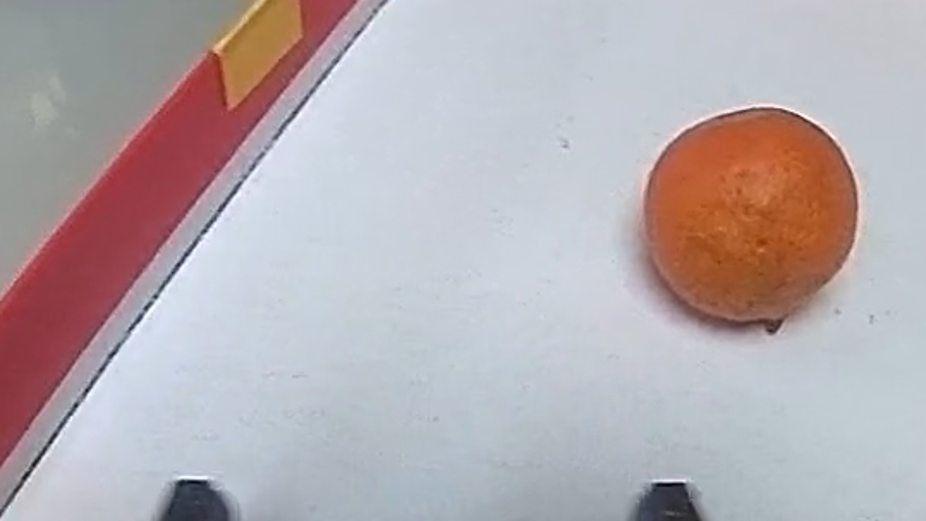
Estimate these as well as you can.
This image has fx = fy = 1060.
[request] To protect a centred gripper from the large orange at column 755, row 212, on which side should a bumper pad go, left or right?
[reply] right
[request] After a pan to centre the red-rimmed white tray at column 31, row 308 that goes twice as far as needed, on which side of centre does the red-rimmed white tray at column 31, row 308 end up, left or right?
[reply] right
